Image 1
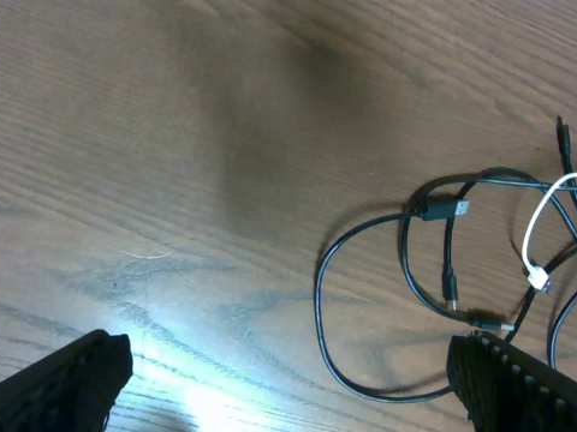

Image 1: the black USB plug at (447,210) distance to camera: 31.6 cm
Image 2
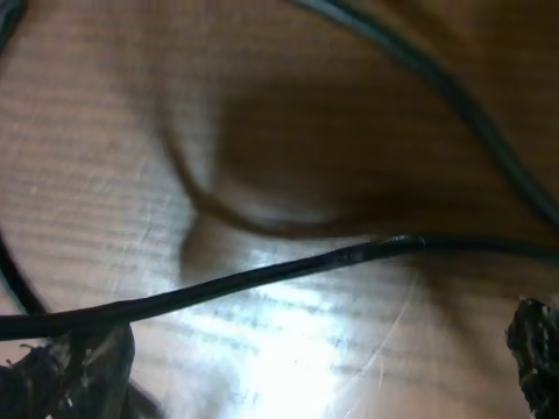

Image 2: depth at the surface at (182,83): 10.4 cm
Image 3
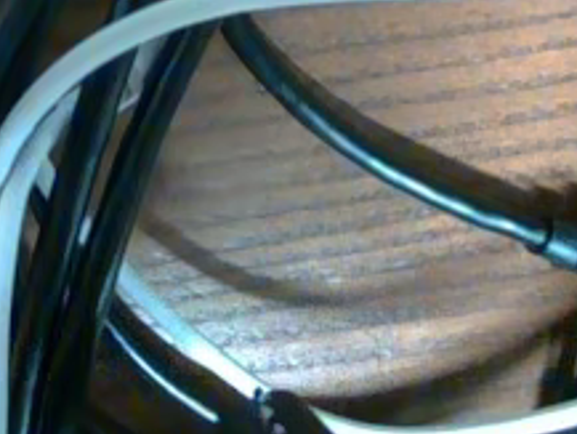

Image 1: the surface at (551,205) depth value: 33.5 cm
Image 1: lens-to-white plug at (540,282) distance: 32.8 cm
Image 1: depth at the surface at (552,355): 32.5 cm
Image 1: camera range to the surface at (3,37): 27.5 cm
